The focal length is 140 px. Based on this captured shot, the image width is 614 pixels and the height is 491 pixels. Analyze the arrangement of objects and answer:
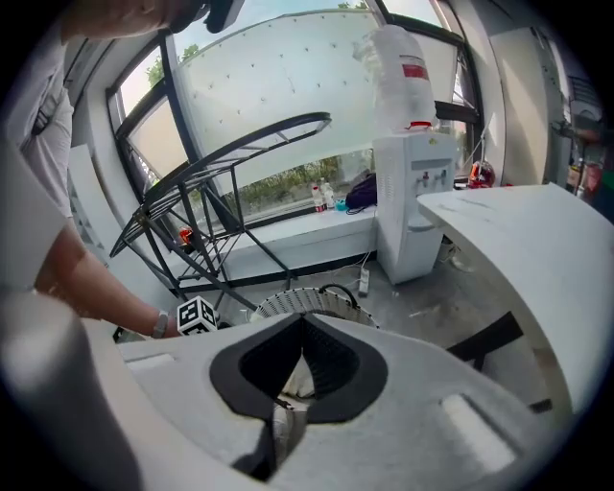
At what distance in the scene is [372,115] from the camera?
799 millimetres

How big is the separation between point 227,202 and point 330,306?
3.906 feet

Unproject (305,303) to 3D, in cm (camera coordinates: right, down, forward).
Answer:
(0.8, 25.4, 57.6)

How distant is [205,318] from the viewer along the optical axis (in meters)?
0.259

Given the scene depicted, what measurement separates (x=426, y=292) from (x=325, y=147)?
1.202 m

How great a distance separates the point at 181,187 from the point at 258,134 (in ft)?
0.945

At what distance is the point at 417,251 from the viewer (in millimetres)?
685

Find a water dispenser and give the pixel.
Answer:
(413, 183)

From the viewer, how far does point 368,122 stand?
2.730 ft

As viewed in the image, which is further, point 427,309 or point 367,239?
point 367,239

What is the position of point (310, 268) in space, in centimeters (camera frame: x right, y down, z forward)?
(5.2, 19.7, 110.7)

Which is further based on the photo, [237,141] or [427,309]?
[427,309]

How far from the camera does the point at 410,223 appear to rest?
1.935 ft

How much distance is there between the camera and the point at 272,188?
116.3 cm

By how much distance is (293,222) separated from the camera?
111.4 centimetres

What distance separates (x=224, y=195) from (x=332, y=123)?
1.038 meters

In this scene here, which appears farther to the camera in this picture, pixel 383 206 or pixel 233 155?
pixel 233 155

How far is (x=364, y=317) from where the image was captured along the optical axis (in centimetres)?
41.9
